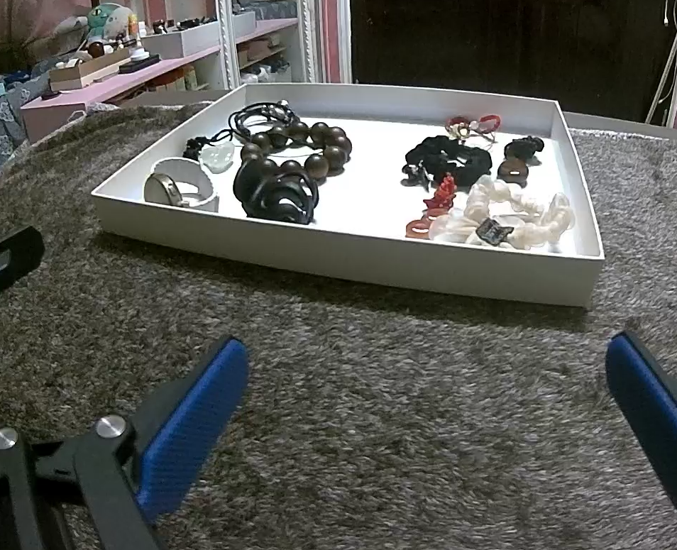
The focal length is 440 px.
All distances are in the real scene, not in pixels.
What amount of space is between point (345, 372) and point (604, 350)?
12.4 centimetres

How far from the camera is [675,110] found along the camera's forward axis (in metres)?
1.32

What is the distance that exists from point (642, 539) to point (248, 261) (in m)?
0.24

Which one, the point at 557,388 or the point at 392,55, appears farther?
the point at 392,55

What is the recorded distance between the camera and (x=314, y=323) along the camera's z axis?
0.22 meters

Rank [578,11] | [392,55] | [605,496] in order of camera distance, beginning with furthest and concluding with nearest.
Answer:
[392,55]
[578,11]
[605,496]

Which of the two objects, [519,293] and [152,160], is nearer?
[519,293]

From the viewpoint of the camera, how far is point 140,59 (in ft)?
4.37

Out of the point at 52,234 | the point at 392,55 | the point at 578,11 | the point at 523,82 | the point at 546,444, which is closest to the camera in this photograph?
the point at 546,444

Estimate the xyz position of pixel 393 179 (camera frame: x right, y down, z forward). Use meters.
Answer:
(0.041, -0.071, 0.321)

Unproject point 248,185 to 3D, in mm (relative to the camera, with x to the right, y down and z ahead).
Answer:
(-59, -56, 275)

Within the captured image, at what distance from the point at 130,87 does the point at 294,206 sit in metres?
1.30

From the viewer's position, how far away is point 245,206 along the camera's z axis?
0.901 feet

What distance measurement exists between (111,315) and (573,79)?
185.4 cm

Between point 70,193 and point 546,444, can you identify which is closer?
point 546,444

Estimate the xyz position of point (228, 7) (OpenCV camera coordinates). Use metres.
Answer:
(-0.499, -1.045, 1.498)

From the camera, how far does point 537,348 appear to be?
0.19 meters

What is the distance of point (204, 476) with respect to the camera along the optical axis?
15.8 centimetres

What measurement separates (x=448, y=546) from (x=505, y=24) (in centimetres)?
183.0

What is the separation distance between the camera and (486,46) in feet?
5.07

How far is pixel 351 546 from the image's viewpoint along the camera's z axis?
13.3 cm

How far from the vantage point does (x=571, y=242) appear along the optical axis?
24.1 cm

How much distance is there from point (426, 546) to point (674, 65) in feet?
6.43
